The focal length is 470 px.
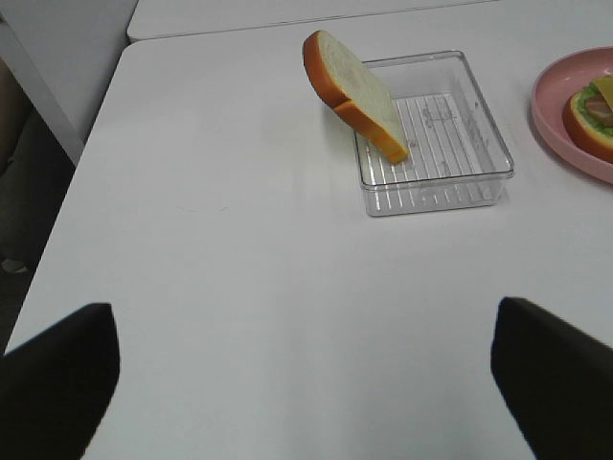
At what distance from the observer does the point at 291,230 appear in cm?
44.8

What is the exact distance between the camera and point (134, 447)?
0.337m

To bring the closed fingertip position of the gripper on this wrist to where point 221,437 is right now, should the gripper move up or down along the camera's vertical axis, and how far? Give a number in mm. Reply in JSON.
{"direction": "down", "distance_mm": 129}

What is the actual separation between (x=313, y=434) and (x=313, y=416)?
12 millimetres

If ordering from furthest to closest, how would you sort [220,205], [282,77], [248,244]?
[282,77]
[220,205]
[248,244]

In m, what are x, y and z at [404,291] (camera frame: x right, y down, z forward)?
(0.083, 0.069, 0.395)

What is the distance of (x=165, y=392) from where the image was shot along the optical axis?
14.18 inches

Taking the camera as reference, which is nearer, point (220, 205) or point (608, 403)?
point (608, 403)

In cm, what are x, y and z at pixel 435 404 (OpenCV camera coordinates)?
(9.2, 13.8, 33.5)

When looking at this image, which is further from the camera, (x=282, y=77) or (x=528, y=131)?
(x=282, y=77)

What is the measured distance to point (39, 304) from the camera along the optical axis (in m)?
0.422

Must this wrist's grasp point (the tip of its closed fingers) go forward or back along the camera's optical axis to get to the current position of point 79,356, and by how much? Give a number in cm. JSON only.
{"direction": "back", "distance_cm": 2.0}

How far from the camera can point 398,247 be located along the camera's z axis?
423mm

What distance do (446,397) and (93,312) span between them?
0.294 m

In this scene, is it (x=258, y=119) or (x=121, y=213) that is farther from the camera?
(x=258, y=119)

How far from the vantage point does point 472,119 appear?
490 millimetres

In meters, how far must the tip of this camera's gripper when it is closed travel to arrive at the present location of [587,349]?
0.062

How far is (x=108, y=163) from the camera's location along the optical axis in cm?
53.2

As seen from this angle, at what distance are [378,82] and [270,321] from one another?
0.283 meters

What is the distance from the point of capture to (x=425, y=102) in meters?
0.546

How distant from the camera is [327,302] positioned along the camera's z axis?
395 millimetres

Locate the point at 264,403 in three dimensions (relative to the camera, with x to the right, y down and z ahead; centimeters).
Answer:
(-2.9, 14.2, 34.7)

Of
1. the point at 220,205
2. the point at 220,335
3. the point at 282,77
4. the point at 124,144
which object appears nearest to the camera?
the point at 220,335

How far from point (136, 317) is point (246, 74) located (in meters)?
0.349

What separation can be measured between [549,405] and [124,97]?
2.006 feet

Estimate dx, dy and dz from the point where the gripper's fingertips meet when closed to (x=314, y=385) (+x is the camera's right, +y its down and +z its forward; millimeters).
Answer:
(7, 99, 231)
